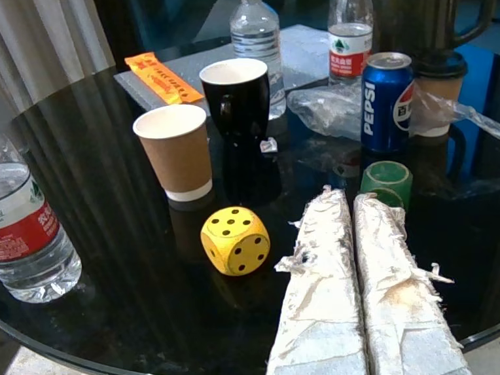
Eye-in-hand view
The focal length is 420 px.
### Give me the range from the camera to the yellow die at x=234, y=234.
Roughly 0.383 metres.

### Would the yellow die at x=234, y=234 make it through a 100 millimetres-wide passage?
Yes

